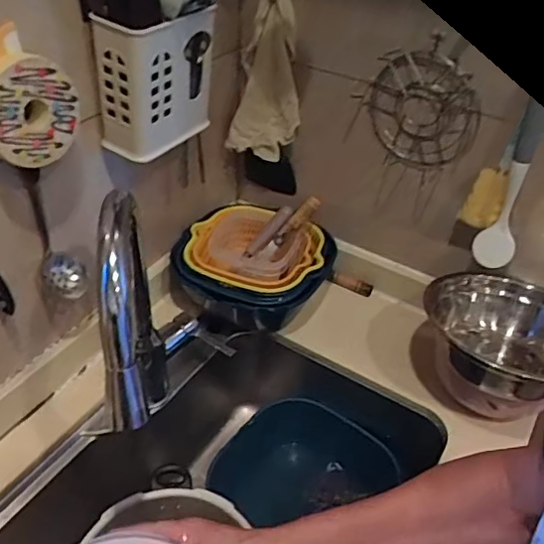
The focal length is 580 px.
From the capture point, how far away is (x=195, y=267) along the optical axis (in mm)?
852

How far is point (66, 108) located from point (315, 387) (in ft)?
2.064

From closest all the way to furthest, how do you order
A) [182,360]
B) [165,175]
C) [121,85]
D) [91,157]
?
[121,85] < [91,157] < [165,175] < [182,360]

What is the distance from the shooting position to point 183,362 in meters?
0.861

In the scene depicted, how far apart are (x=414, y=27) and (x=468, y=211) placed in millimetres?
261

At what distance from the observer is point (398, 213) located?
886mm

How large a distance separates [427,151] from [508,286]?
218 millimetres

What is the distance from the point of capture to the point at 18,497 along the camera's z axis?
70.1 centimetres

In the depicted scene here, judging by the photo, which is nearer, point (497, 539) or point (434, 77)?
point (497, 539)

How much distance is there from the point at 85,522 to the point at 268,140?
2.149 ft

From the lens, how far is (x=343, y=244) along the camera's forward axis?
3.150 ft

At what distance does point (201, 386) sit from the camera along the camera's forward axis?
0.973m

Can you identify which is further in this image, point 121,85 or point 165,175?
point 165,175

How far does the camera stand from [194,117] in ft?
2.390

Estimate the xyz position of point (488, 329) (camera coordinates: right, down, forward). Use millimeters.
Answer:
(303, 80, 810)

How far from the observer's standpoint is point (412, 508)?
0.508 meters

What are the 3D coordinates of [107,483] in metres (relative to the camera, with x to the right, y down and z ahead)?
(-0.260, 0.336, 0.919)

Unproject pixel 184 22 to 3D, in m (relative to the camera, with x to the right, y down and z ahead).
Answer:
(-0.091, -0.258, 0.600)

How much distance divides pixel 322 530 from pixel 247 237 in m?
0.561

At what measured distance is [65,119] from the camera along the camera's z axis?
23.55 inches

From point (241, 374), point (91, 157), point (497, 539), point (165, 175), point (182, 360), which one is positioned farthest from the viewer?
point (241, 374)

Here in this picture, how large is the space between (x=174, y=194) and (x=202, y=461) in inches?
17.56

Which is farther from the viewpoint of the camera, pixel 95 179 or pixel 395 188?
pixel 395 188
